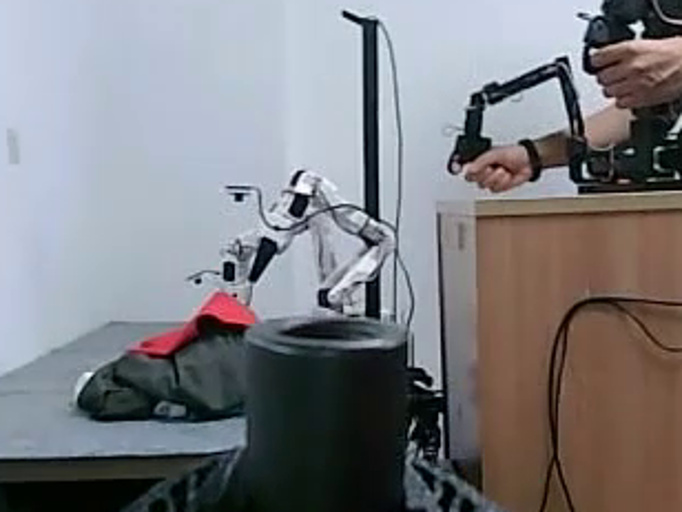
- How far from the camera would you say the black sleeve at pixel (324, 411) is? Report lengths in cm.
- about 12.0 cm
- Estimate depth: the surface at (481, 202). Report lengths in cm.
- about 133.3 cm
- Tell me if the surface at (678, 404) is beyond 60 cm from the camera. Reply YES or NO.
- YES
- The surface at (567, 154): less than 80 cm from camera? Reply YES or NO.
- NO
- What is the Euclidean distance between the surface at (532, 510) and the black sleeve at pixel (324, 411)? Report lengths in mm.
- about 1277 mm
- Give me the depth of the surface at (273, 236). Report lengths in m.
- about 1.335 m
